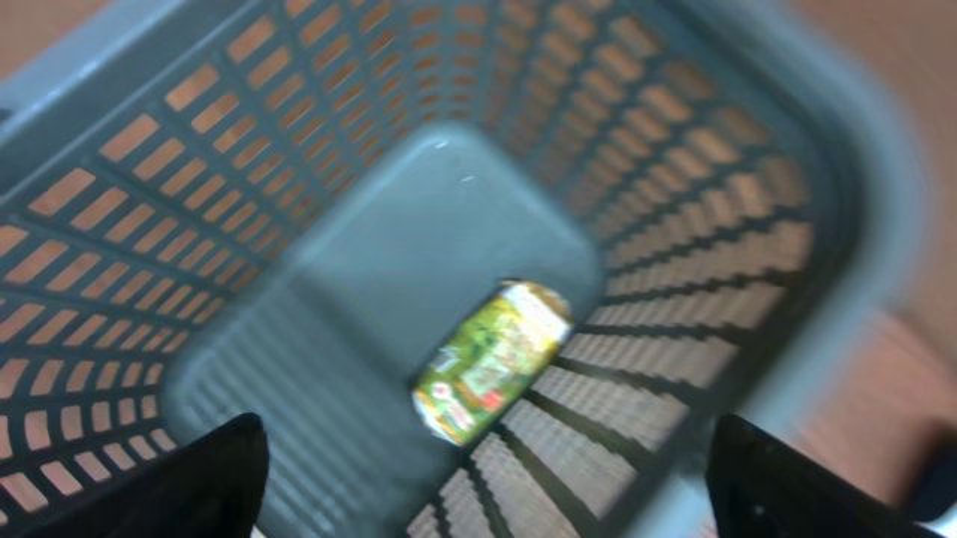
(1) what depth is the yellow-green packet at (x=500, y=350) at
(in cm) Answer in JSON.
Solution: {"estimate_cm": 40}
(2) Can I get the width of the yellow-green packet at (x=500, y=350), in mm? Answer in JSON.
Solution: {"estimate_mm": 73}
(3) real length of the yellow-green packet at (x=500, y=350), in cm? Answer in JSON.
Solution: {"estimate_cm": 15}
